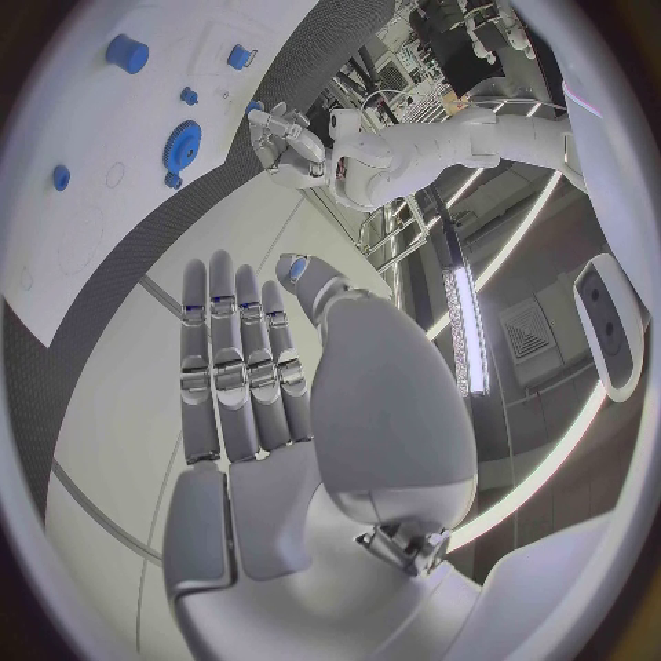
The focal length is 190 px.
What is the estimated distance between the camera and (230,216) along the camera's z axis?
998 mm

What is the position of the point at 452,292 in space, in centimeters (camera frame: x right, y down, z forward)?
(43.5, -10.3, 53.6)

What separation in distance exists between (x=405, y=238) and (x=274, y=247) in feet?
6.477

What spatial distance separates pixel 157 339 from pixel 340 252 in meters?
1.264

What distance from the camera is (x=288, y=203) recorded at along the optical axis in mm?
1131

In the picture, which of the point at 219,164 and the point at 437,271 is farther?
the point at 437,271

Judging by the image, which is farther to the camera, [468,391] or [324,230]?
[324,230]

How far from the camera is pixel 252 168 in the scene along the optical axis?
1.567ft

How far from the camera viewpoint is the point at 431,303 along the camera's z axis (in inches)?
75.80

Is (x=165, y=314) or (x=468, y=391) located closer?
(x=468, y=391)

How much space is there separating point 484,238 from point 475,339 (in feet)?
7.720

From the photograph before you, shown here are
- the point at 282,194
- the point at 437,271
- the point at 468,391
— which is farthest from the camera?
the point at 437,271

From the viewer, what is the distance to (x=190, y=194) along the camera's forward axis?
0.900ft

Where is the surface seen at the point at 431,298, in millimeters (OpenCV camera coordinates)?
(1255, -301, 1938)

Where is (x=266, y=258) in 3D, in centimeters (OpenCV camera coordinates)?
(-35.5, -35.8, 108.7)

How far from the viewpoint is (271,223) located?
3.595 feet

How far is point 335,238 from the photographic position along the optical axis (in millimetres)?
1205

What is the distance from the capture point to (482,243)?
180.6 cm

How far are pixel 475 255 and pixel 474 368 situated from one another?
224.2cm

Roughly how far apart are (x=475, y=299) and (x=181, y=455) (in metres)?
1.671

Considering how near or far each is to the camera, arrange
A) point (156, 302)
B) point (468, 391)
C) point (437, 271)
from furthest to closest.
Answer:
point (437, 271)
point (156, 302)
point (468, 391)

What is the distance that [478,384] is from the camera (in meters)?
0.435

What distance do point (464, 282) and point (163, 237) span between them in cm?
82.6
